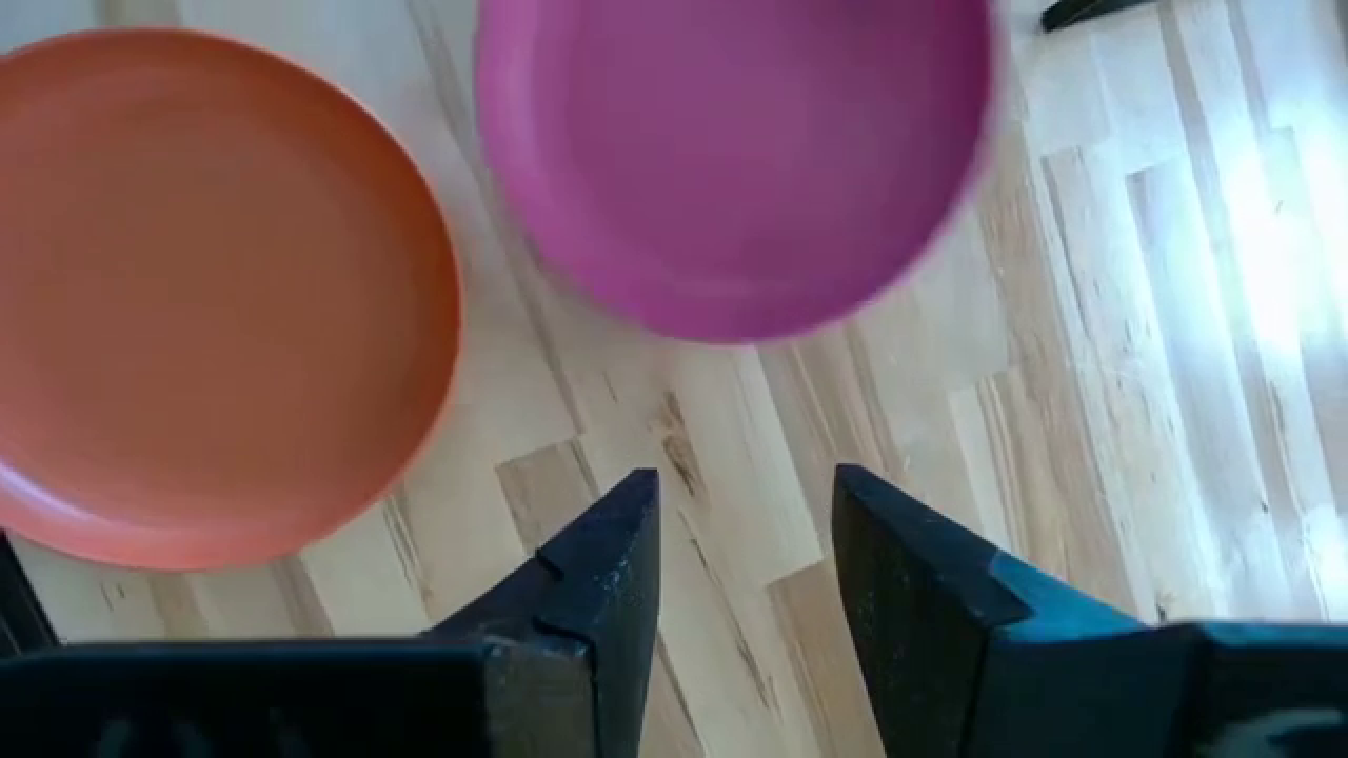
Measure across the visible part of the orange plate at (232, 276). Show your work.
True span ≈ 19.7 cm
Opposite edges: (230, 43), (230, 563)
Apparent span = 563 − 43 = 520 px
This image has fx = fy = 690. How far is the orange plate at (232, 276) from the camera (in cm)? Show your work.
Depth = focal length × true span / apparent span = 690 × 19.7 / 520 = 26.1 cm
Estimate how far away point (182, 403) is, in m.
0.274
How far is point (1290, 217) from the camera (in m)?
0.387
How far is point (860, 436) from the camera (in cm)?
34.3
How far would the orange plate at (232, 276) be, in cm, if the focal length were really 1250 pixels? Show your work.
Depth = focal length × true span / apparent span = 1250 × 19.7 / 520 = 47.4 cm
